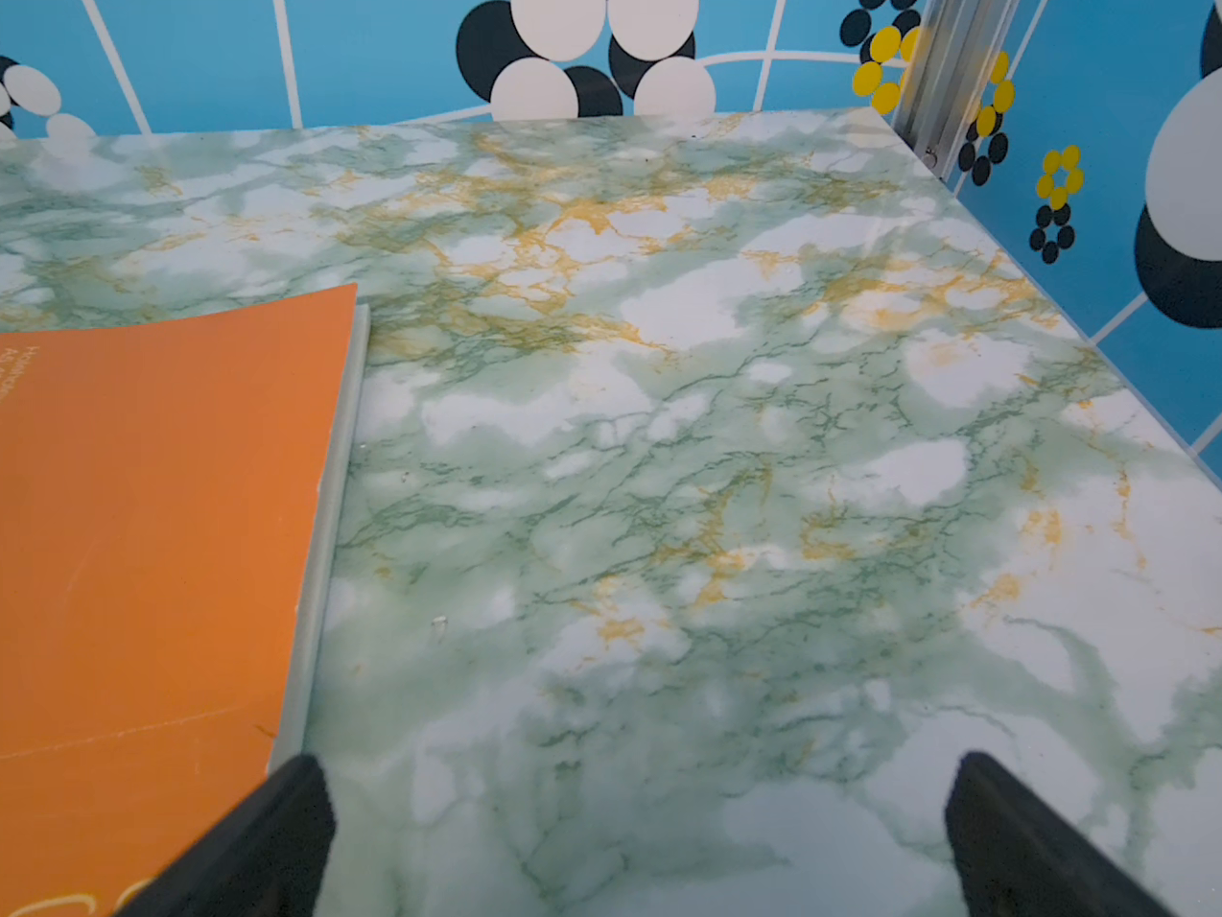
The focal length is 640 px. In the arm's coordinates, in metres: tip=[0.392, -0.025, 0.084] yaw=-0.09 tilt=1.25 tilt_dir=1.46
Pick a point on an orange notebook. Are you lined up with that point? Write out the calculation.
Orange notebook: pixel (65, 578)
Going straight down, the gripper lands at: (598, 905)
Error right in the image ≈ -0.155 m
Error up in the image ≈ 0.069 m
Image right, in the arm's axes = (cos(yaw), sin(yaw)) = (cos(-0.09), sin(-0.09)) = (0.996, -0.090)
Image up, in the arm's axes = (-sin(yaw), cos(yaw)) = (0.090, 0.996)
Move = error right * image right + error up * image up = -0.155 * (0.996, -0.090) + 0.069 * (0.090, 0.996) = (-0.148, 0.083) m
Target = tip + move = (0.392, -0.025) + (-0.148, 0.083) = (0.244, 0.058) m
Length of the move = sqrt((-0.148)^2 + 0.083^2) = 0.170 m
Lined up (within 0.02 m)? 0.170 >= 0.02, so no
